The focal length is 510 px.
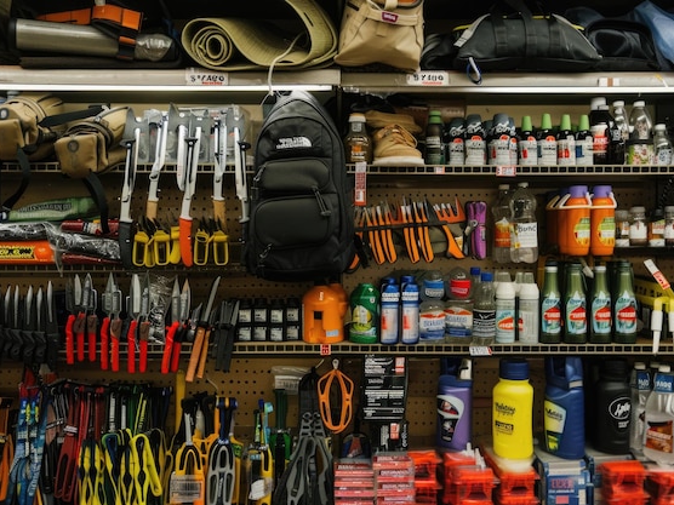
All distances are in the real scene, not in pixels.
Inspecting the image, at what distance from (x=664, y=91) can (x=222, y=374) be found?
2400 millimetres

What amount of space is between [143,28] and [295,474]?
2.07 m

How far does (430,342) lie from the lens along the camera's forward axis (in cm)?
221

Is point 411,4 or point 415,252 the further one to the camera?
point 415,252

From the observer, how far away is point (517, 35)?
2.14 metres

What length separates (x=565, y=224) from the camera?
7.55ft

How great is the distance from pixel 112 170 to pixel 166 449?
4.17ft

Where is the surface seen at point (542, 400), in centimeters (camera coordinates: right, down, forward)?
(105, 75, 261)

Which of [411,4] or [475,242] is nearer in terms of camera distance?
[411,4]

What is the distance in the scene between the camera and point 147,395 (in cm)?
232

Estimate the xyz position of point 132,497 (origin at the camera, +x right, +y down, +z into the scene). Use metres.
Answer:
(-0.84, 1.01, 2.10)

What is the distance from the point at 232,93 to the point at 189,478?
1668mm

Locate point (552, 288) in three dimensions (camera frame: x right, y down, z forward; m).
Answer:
(0.94, 0.16, 2.24)

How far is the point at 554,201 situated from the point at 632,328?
65 cm

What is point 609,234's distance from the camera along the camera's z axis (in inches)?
87.9

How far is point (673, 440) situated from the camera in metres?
2.20

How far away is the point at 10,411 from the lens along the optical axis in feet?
7.75

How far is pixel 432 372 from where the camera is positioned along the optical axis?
2.60 meters

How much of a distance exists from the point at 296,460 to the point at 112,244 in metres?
1.20

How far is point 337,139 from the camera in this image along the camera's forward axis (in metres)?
2.04
